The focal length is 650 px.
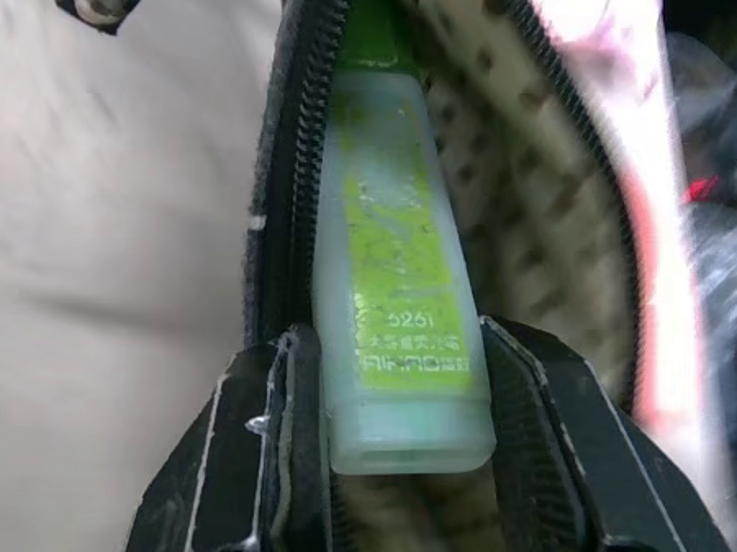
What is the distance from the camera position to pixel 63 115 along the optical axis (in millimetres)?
171

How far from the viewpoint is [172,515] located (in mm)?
61

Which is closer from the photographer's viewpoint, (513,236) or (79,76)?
(513,236)

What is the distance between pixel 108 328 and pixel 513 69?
0.390ft

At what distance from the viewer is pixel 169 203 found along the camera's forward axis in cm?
18.8

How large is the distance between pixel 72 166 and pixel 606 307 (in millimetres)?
137

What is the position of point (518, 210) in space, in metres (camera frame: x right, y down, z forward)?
(0.029, -0.013, 0.130)

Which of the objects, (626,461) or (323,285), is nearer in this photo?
(626,461)

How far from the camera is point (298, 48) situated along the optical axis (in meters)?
0.093

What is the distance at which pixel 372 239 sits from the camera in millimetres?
101

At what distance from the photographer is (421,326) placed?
94 mm

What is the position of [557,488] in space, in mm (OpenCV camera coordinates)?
(19, 21, 66)

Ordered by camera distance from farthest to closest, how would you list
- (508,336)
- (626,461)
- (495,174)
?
(495,174) → (508,336) → (626,461)

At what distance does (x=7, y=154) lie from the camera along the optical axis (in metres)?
0.157

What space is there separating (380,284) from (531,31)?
0.147 feet

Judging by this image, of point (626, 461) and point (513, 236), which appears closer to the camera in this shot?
point (626, 461)

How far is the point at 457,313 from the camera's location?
0.096 m

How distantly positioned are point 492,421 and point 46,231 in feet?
0.412

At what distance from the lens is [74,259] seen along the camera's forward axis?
16.3 cm

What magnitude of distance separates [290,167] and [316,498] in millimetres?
53

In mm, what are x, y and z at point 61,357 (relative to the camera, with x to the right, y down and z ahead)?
(-76, 20, 155)

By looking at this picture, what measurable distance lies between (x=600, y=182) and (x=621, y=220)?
1.1 cm

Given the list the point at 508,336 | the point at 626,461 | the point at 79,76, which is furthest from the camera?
the point at 79,76
